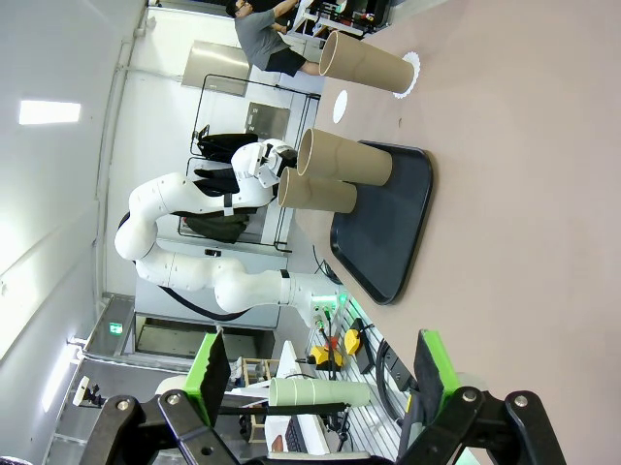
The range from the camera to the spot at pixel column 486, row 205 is 388 mm.
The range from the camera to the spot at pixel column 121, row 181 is 3867 mm.
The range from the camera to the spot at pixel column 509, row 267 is 341 mm.
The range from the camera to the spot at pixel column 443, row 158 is 477 mm.
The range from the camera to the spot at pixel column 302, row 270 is 3954 mm.
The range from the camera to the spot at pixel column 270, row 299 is 1065 mm.
